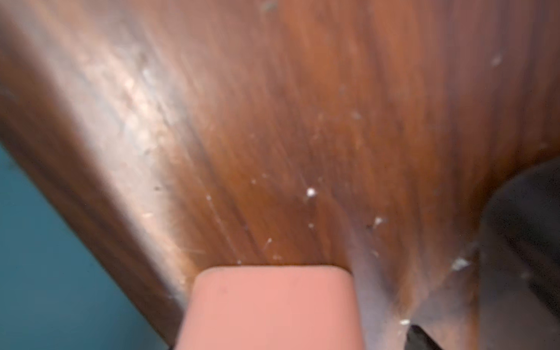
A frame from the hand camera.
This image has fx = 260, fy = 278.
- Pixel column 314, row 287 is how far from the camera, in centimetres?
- ~6.9cm
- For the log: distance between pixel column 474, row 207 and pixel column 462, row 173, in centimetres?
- ~1.3cm
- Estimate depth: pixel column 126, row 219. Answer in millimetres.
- ~68mm
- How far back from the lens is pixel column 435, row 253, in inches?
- ~2.9in
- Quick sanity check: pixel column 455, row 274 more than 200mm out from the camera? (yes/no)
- no
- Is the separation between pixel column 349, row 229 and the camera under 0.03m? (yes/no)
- no
